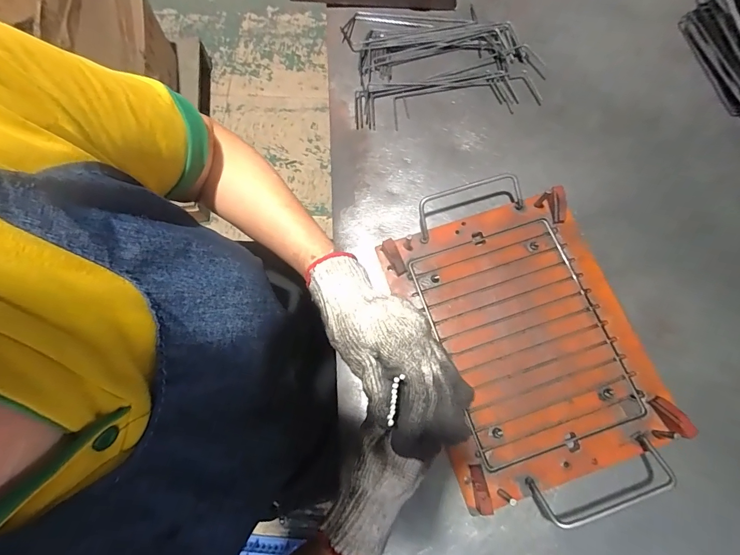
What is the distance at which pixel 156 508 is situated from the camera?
0.195m

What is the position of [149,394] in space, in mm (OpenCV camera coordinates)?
(-122, 65, 202)

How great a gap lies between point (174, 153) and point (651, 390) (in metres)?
0.522

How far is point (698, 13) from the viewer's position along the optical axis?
54.7cm

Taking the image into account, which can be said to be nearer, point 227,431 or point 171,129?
point 227,431

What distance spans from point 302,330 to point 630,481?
0.375 meters

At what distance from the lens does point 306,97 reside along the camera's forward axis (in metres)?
1.405

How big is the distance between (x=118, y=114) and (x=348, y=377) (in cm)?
32.4

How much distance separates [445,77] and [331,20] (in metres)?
0.212

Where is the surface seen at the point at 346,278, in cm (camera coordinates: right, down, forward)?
(-2.0, 0.1, 30.7)

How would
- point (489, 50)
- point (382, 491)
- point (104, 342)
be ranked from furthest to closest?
1. point (489, 50)
2. point (382, 491)
3. point (104, 342)

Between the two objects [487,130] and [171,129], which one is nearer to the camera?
[171,129]

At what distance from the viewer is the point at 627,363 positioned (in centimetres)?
40.8

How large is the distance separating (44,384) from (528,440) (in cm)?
40.3

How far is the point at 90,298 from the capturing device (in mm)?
185

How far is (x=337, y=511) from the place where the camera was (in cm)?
28.9

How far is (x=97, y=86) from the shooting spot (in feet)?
0.769

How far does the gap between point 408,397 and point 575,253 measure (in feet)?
1.031

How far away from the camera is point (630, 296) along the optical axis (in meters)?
0.437

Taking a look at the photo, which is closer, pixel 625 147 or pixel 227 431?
pixel 227 431

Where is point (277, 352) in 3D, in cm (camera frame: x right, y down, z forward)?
(-7.9, 6.4, 31.4)

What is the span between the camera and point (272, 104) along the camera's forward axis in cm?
140.7

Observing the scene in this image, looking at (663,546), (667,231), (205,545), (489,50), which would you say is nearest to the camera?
(205,545)
